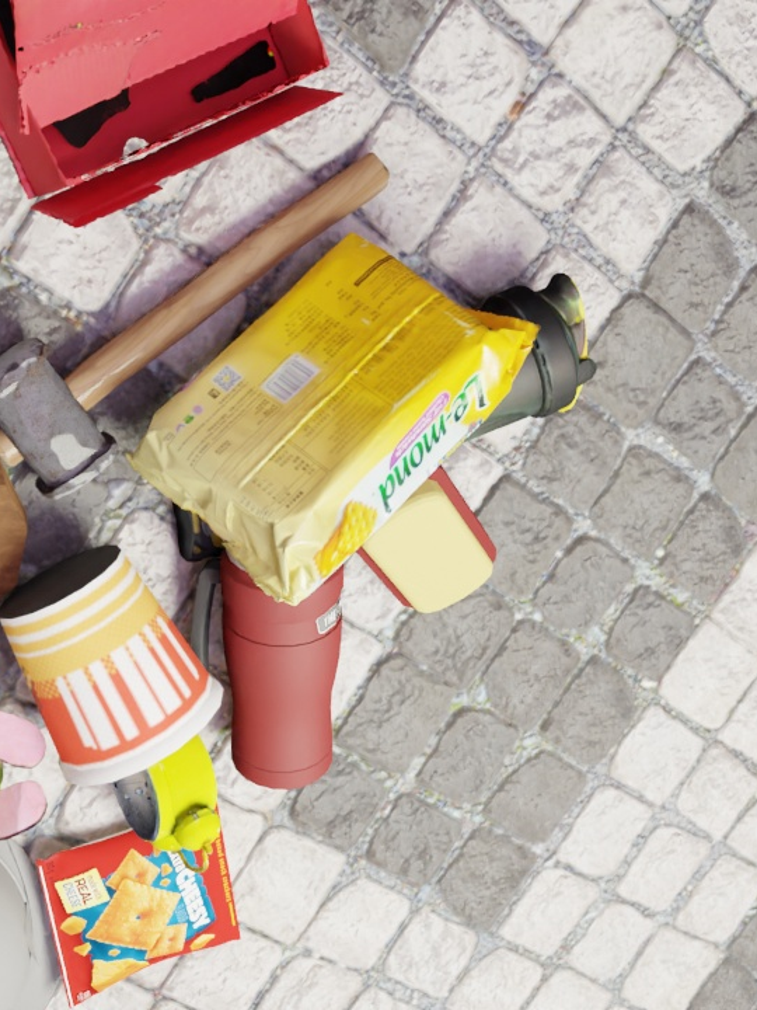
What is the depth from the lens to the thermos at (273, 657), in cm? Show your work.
Opposite edges: (250, 577), (245, 778)
Physical size parallel to the image plane: about 14.3 cm
Apparent size = sqrt((250 - 245)^2 + (778 - 577)^2) = 201 px
Focal length: about 1290 px
Distance from the camera = focal length * physical size / apparent size = 1290 * 14.3 / 201 = 91.8 cm
